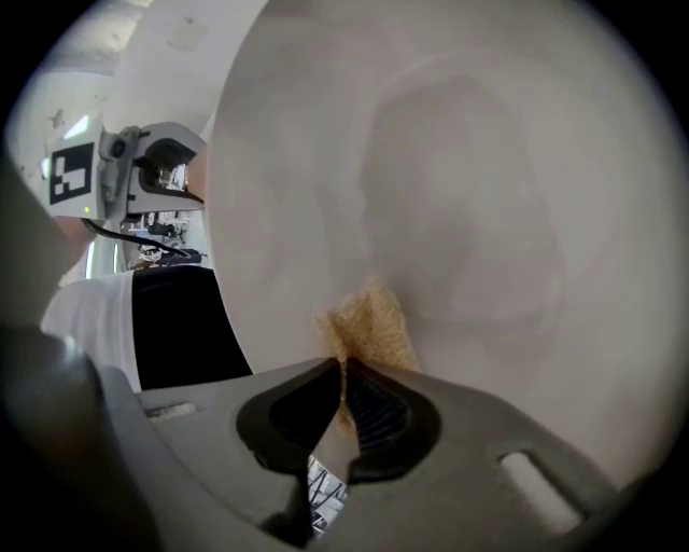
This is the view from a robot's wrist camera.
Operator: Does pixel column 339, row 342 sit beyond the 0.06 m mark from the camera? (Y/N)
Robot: Y
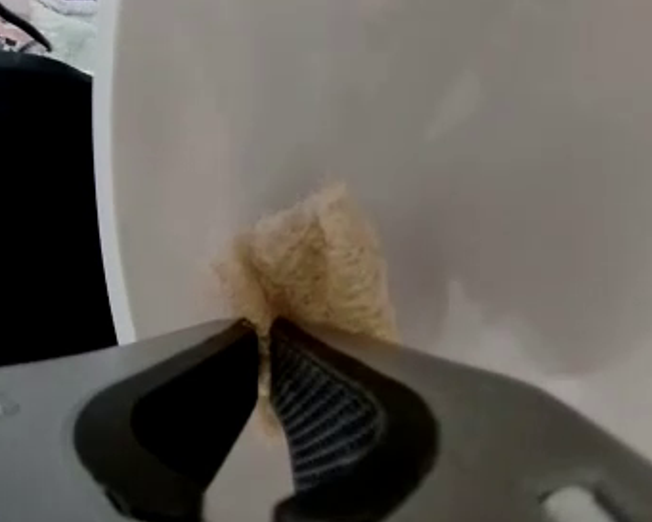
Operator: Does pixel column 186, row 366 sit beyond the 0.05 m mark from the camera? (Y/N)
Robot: Y
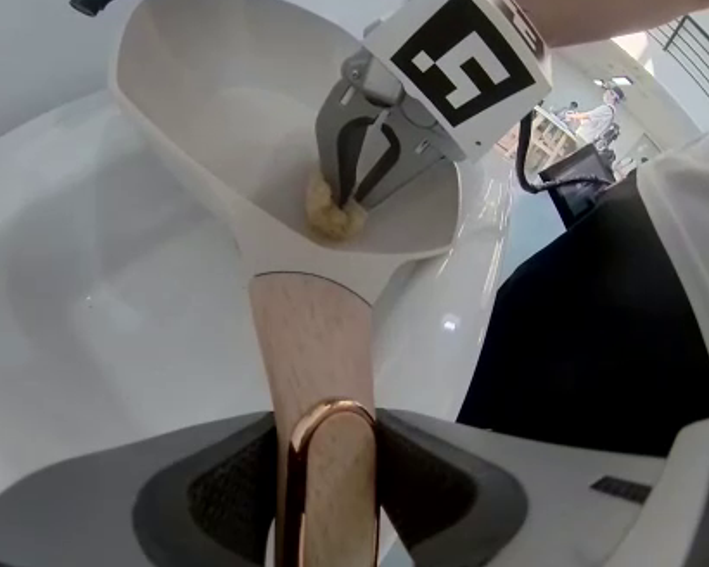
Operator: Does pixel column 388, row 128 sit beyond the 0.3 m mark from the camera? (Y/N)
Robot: N
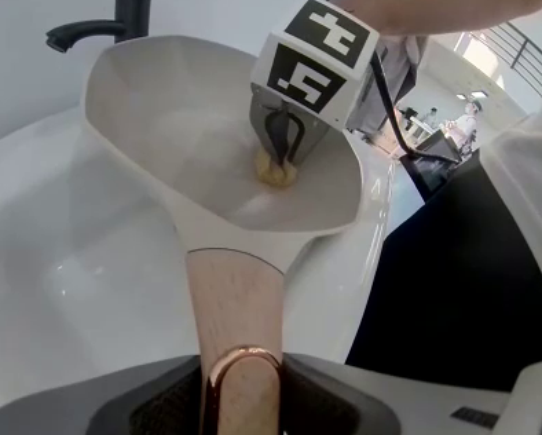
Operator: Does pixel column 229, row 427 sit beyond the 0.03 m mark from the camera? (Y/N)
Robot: Y
